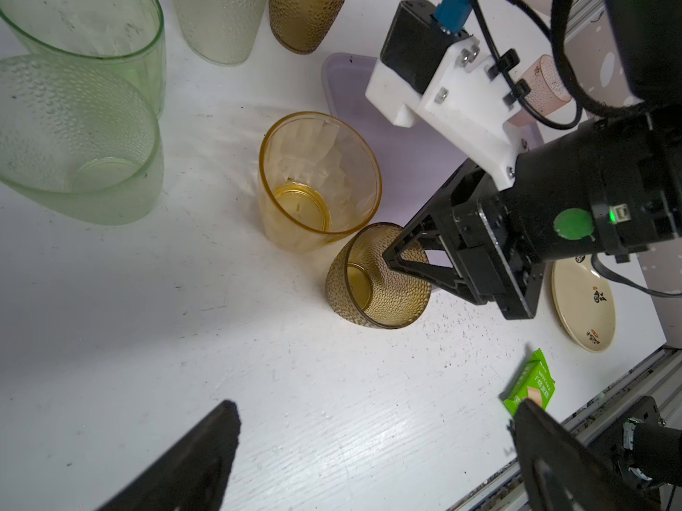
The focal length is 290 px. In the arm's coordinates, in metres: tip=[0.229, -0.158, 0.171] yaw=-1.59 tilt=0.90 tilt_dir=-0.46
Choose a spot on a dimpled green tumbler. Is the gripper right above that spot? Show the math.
Dimpled green tumbler: at (62, 142)
Spot straight below the gripper: (276, 378)
Offset right in the image ~ -0.149 m
Offset up in the image ~ 0.135 m
Image right, in the arm's axes = (cos(yaw), sin(yaw)) = (cos(-1.59), sin(-1.59)) = (-0.019, -1.000)
Image up, in the arm's axes = (-sin(yaw), cos(yaw)) = (1.000, -0.019)
Move = offset right * image right + offset up * image up = -0.149 * (-0.019, -1.000) + 0.135 * (1.000, -0.019) = (0.138, 0.146) m
New position = tip + move = (0.229, -0.158) + (0.138, 0.146) = (0.367, -0.012) m
Distance to move = sqrt(0.138**2 + 0.146**2) = 0.201 m
Lined up (within 0.02 m)? 0.201 >= 0.02, so no
